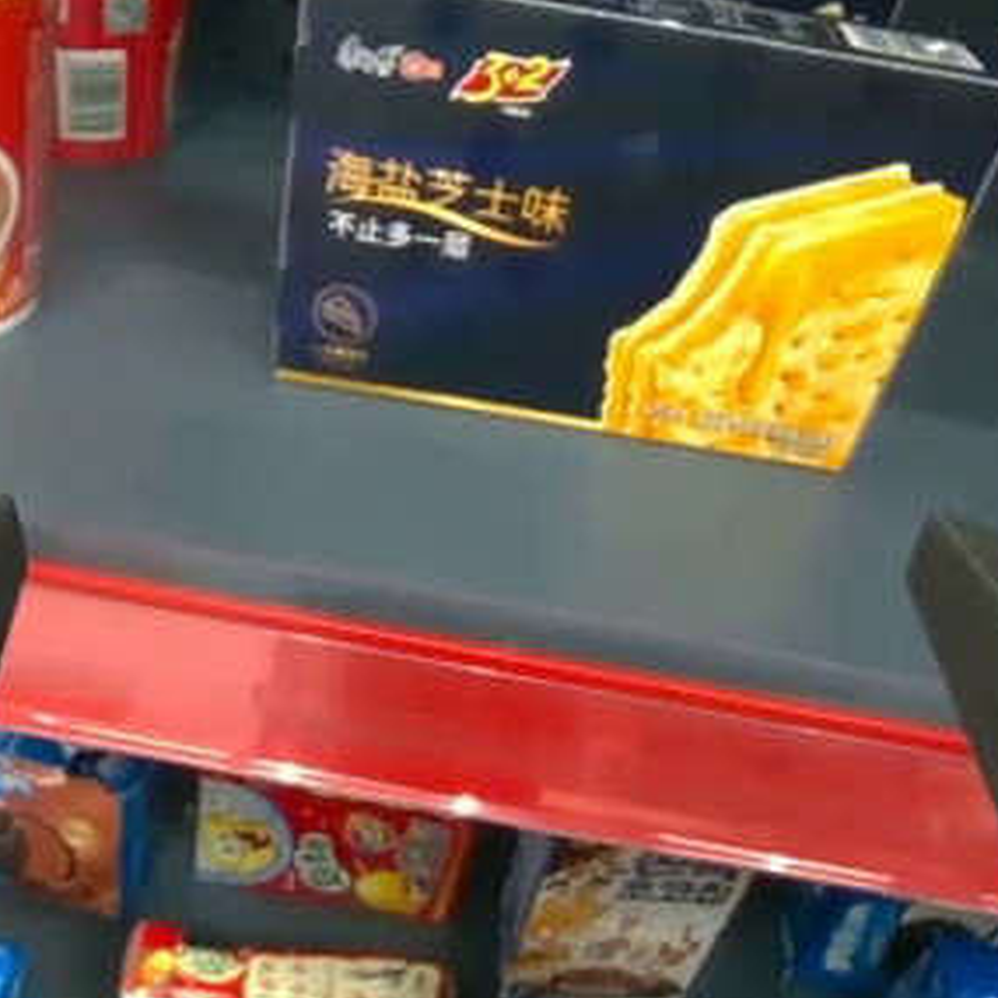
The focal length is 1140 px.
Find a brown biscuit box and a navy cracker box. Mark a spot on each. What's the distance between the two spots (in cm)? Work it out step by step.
Brown biscuit box: pixel (614, 912), depth ≈ 57.5 cm
Navy cracker box: pixel (632, 183), depth ≈ 26.0 cm
Difference across the image ≈ 25.8 cm
Depth difference = 57.5 - 26.0 = 31.5 cm
Total distance = √(difference across the image² + depth difference²) = √(25.8² + 31.5²) = 40.7 cm
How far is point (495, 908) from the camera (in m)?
0.654
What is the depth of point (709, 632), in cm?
25.0
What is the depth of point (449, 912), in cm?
64.7
